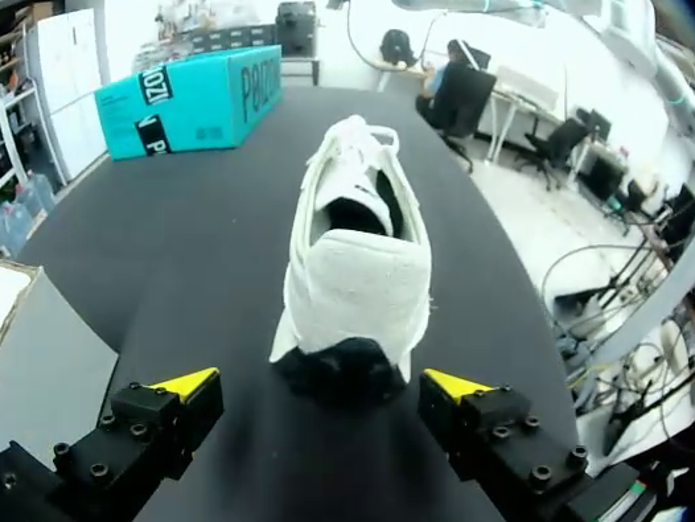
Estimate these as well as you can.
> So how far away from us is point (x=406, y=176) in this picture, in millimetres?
Its depth is about 386 millimetres.
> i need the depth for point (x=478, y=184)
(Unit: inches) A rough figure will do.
I'd estimate 84 inches.
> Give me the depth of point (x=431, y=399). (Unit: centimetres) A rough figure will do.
Depth: 10 centimetres.
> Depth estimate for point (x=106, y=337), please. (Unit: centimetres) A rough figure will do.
Roughly 16 centimetres from the viewpoint.
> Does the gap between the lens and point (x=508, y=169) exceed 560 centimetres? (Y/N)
N
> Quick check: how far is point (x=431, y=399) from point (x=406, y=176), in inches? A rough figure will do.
Somewhere around 13 inches.
